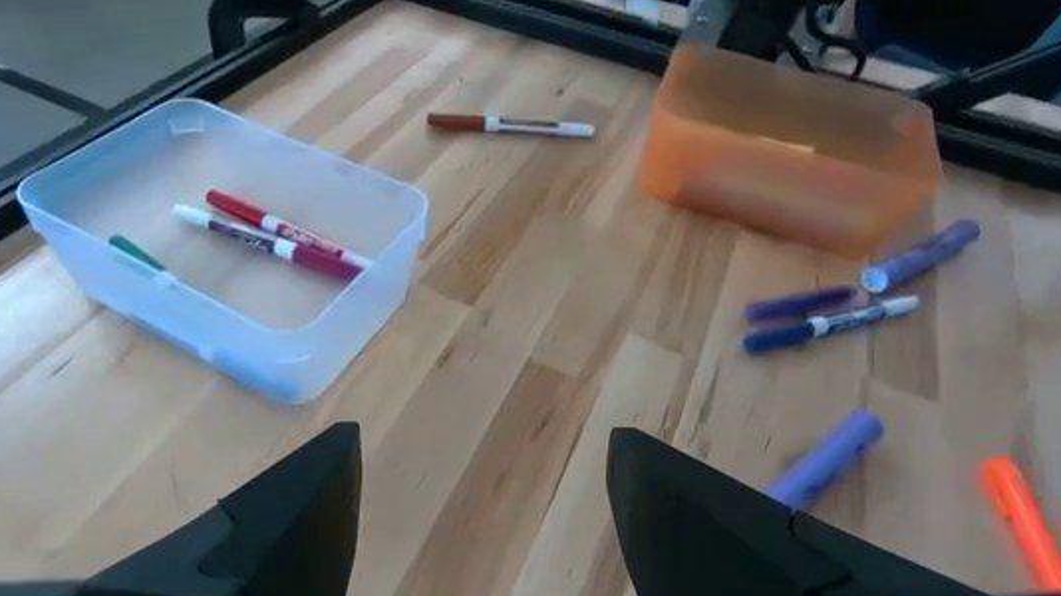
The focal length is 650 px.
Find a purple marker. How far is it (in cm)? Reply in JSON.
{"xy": [799, 483], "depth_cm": 30.6}
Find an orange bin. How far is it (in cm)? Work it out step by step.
Location: (795, 151)
Edges: (653, 115), (933, 190)
Size in pixels = sqrt((933 - 653)^2 + (190 - 115)^2) = 290 px
Real size ≈ 18.0 cm
Depth = focal length * real size / size in pixels = 650 * 18.0 / 290 = 40.3 cm
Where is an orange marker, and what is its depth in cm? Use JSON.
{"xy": [1006, 489], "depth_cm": 32.1}
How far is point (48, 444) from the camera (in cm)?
30.5
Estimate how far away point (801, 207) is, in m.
0.440
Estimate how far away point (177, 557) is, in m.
0.061
